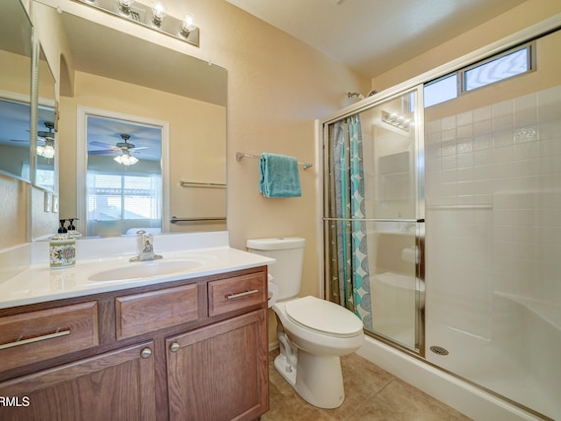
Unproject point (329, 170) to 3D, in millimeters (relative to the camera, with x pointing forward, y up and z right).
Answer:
(2028, 365, 438)

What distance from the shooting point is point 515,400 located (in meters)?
1.15

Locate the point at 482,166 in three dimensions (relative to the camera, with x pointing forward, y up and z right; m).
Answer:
(1.80, 0.35, 1.57)

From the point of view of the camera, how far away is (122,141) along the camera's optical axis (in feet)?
3.79

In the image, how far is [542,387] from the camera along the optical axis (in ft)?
4.20

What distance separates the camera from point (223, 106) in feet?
4.87

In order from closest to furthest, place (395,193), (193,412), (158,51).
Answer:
1. (193,412)
2. (158,51)
3. (395,193)

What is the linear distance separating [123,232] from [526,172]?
2.60m

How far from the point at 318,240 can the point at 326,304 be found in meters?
0.65

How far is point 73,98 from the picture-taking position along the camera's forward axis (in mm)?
1053

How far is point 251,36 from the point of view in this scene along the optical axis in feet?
5.36

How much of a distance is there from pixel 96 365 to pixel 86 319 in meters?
0.15

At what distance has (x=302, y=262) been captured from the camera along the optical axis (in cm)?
168

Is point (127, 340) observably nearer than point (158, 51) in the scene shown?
Yes

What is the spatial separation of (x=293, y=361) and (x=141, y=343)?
1050mm

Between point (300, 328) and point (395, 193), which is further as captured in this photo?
point (395, 193)

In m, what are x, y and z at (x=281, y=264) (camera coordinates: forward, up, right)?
(1.55, -0.38, 0.00)

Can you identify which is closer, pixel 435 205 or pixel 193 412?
pixel 193 412

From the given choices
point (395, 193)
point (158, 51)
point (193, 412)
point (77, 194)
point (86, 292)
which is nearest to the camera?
point (86, 292)

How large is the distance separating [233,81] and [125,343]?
1573mm

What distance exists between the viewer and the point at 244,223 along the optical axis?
157 centimetres

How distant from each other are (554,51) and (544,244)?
3.89ft

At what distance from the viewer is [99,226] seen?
1.09m
